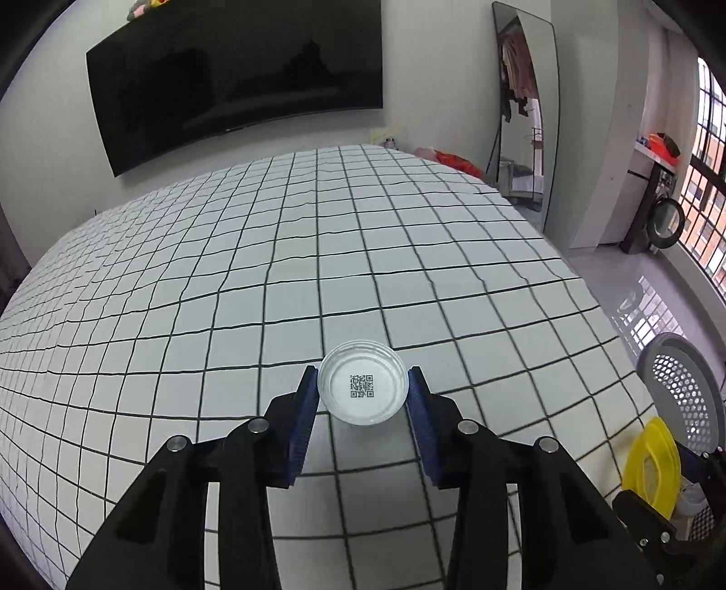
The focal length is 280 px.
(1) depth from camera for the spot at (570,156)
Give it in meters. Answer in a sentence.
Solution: Measured from the camera, the spot at (570,156) is 1.08 meters away.
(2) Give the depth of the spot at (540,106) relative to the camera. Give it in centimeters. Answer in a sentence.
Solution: The distance between the lens and the spot at (540,106) is 96 centimeters.
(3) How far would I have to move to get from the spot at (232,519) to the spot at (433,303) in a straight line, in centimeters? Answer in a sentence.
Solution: The real-world distance between the spot at (232,519) and the spot at (433,303) is approximately 20 centimeters.
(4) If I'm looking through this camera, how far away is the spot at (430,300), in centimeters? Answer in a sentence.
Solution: The spot at (430,300) appears at a camera distance of 22 centimeters.
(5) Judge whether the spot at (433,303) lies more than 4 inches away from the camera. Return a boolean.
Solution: True
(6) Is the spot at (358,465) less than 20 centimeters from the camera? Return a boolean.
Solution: True
